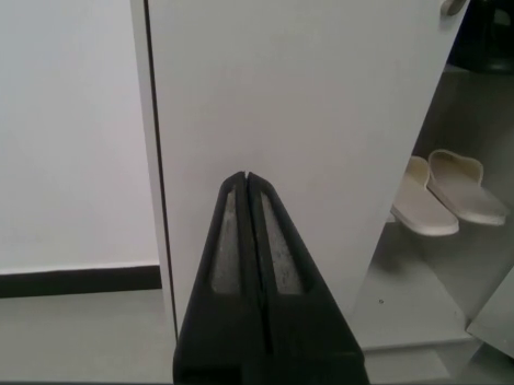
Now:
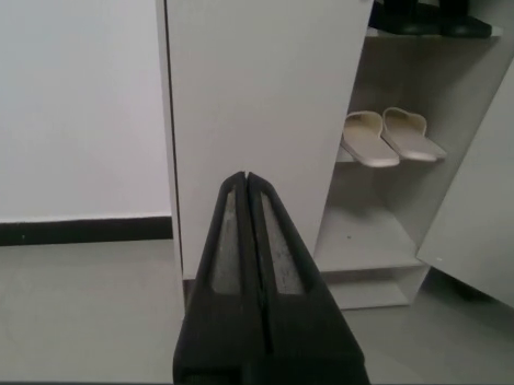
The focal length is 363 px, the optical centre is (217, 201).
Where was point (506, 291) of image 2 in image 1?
out of view
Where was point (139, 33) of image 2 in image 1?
[121, 56]
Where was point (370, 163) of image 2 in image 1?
[422, 231]
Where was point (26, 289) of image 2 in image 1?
out of view
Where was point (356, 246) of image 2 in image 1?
[390, 314]
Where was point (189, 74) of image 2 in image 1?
[179, 135]
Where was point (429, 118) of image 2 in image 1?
[485, 164]
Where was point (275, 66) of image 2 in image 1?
[305, 120]
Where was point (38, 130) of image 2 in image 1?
[1, 172]
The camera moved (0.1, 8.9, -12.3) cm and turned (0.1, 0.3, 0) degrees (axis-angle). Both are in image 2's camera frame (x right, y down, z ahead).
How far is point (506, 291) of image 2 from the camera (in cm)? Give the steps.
Same point in image 1: out of view, so can't triangulate
Depth ≈ 55.8 cm
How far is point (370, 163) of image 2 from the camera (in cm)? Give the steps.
Same point in image 1: (422, 231)
Lens distortion: small
With the camera's turn undone = (422, 231) rotated by (-0.1, -0.3, 0) degrees = (420, 232)
Shift in y = 232 - 163 = 69 px
Pixels from centre = 232 - 201 = 31 px
Depth = (focal length × move down - pixels from centre × move ahead) / shift = (363 × 8.9 - 31 × (-12.3)) / 69 = (3230.7 - (-381.3)) / 69 = 3612 / 69 = 52.3 cm
